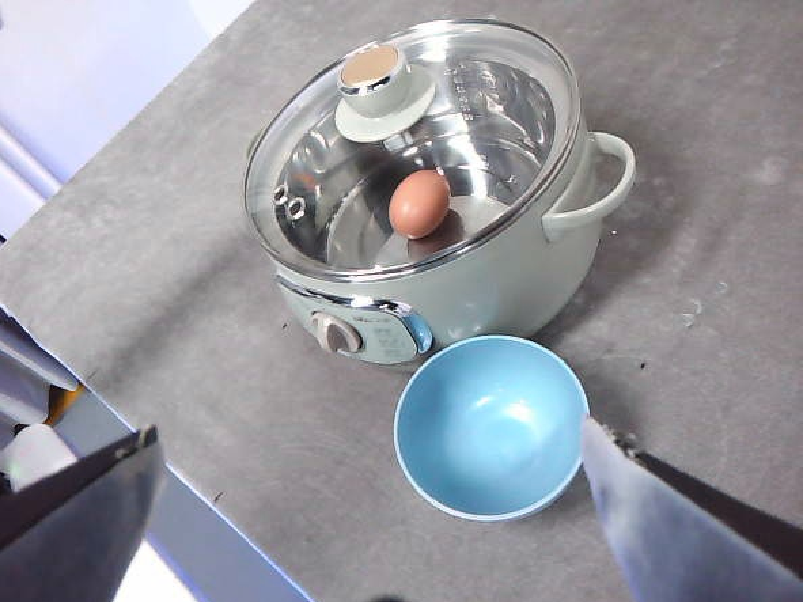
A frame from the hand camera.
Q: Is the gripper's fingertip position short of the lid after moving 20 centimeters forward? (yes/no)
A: yes
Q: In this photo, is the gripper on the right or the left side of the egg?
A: left
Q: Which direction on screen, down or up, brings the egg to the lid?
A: up
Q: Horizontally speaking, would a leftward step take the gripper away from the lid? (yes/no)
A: yes
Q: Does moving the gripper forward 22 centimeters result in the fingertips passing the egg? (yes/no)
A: no
